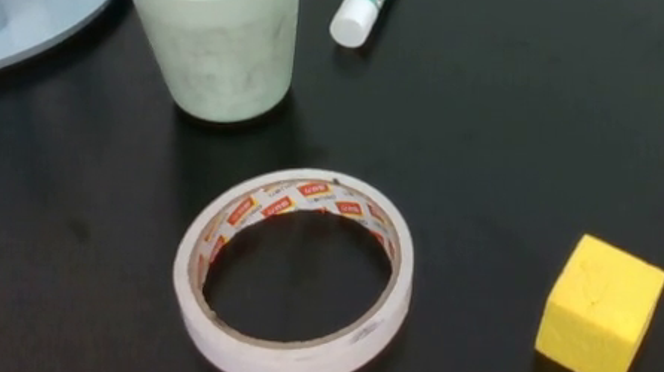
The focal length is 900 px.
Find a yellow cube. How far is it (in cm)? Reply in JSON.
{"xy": [600, 313], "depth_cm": 33.4}
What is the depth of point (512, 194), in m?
0.422
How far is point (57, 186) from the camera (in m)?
0.405
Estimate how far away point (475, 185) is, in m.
0.425
